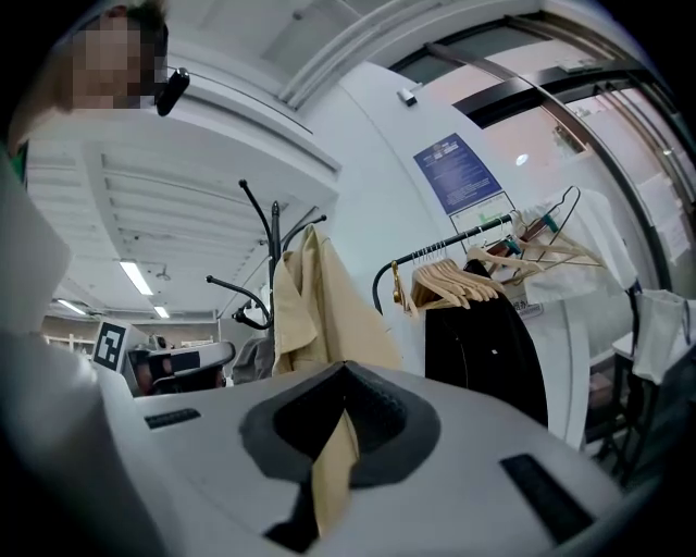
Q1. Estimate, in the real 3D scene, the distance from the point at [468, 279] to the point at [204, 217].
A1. 213.0 cm.

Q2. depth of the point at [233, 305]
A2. 341.8 cm.

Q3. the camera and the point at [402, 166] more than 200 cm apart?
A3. No.

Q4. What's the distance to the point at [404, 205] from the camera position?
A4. 86.4 cm.

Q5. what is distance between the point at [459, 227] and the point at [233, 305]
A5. 432.6 cm.

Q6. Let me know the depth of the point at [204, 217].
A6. 131.2 cm.

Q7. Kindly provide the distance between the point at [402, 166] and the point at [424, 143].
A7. 20.6 cm.

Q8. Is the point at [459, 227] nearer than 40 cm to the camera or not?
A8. No.

